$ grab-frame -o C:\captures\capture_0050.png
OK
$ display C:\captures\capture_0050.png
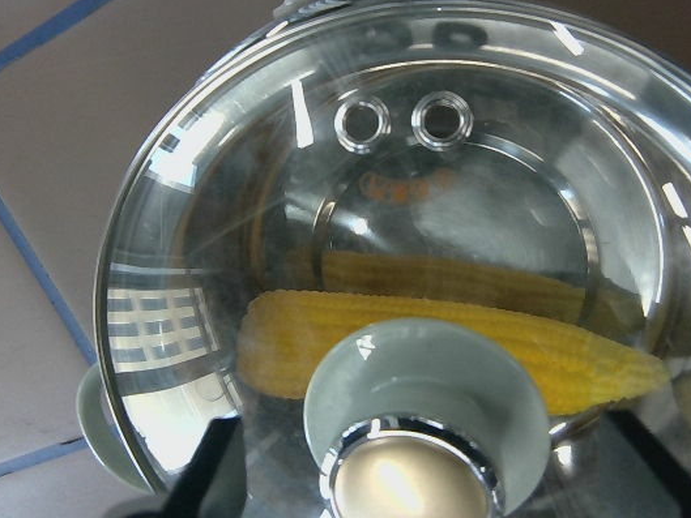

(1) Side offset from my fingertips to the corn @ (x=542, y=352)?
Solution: Right by 5.5 centimeters.
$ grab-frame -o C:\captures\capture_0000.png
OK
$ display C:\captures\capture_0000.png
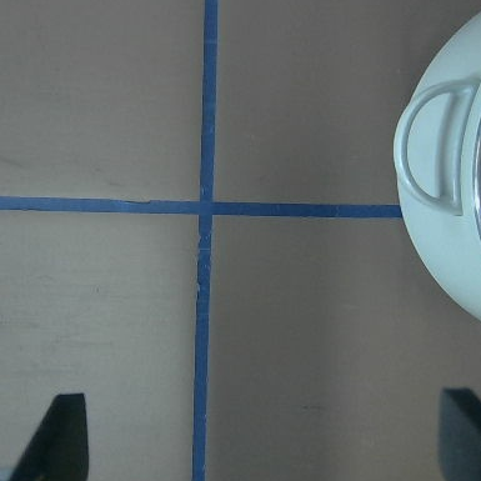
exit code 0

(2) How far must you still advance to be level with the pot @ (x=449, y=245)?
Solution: 17.6 centimeters.
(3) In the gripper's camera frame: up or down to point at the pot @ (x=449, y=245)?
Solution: Up.
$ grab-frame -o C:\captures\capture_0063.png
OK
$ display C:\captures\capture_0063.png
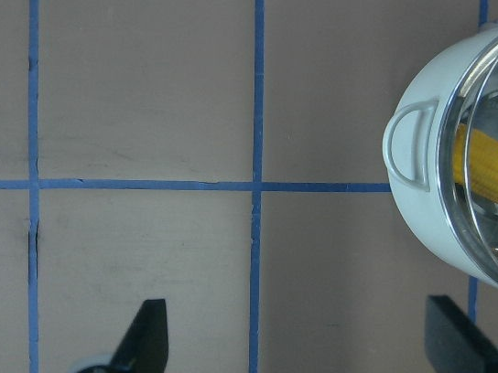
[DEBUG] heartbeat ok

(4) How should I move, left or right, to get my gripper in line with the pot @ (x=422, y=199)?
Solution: Right.
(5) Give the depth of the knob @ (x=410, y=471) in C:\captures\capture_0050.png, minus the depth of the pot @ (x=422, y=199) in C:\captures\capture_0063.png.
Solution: -22.4 centimeters.
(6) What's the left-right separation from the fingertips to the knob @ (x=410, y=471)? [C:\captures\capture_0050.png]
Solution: Left by 0.4 centimeters.
